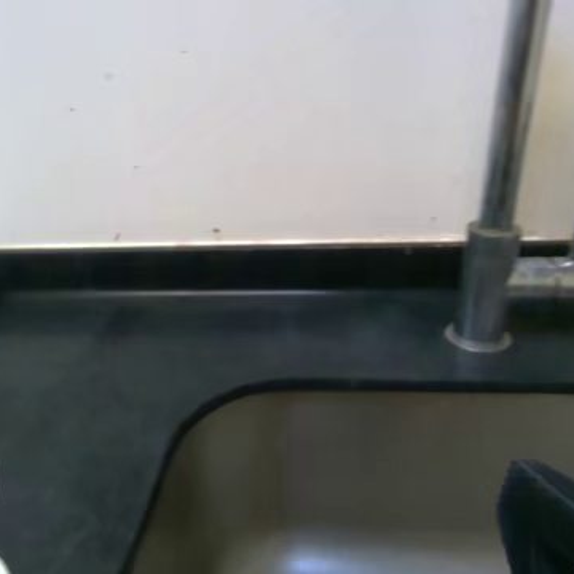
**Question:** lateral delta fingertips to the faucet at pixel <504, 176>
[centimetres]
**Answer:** Best guess: 18 cm to the right.

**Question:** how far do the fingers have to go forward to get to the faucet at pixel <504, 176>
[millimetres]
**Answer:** Approximately 293 mm.

